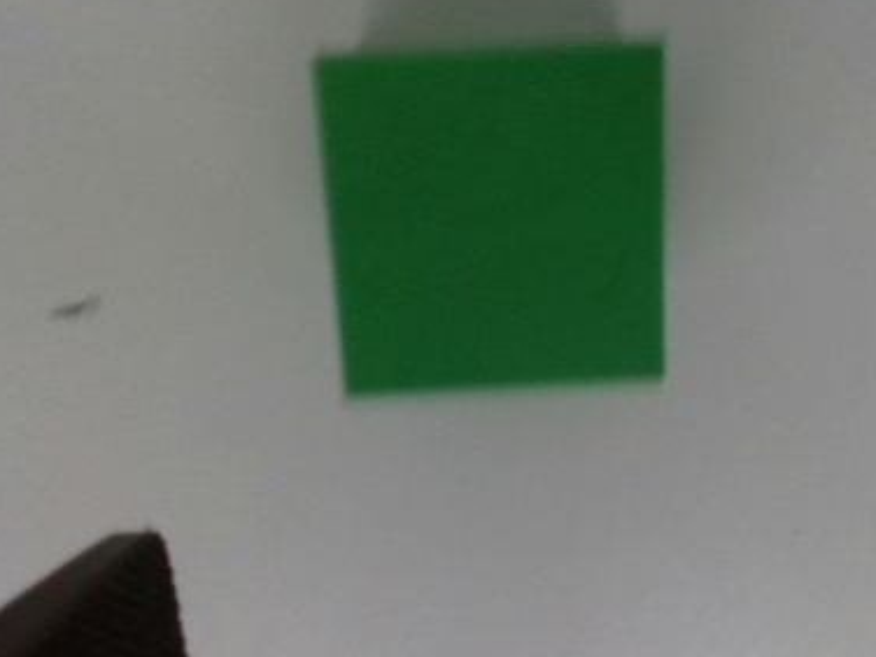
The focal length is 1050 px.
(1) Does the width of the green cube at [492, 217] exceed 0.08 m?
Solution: no
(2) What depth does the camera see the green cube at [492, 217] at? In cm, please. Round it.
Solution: roughly 16 cm
